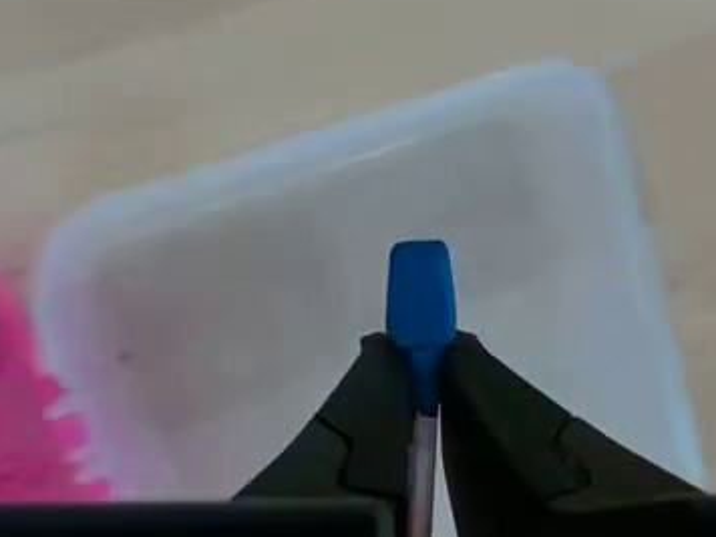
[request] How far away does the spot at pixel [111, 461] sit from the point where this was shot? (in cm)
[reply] About 15.3 centimeters.
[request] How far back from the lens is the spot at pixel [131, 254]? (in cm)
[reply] About 14.9 centimeters.
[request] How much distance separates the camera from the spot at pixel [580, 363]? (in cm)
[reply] About 19.2 centimeters.
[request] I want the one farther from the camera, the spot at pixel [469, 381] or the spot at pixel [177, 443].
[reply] The spot at pixel [177, 443].
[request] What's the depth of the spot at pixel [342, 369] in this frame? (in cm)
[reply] About 16.8 centimeters.
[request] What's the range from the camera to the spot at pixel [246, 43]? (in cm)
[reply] About 15.0 centimeters.
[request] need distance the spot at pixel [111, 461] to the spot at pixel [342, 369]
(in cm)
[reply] About 5.9 centimeters.
